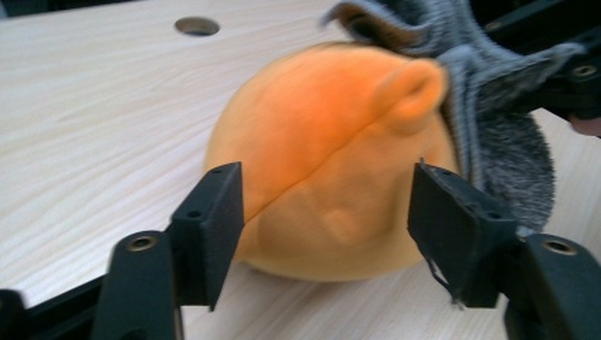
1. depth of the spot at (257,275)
about 17.5 centimeters
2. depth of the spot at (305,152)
about 12.3 centimeters
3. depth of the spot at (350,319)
about 16.7 centimeters
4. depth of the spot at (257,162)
about 11.7 centimeters
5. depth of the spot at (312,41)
about 37.6 centimeters
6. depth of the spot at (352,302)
about 17.4 centimeters
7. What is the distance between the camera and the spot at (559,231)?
about 23.7 centimeters
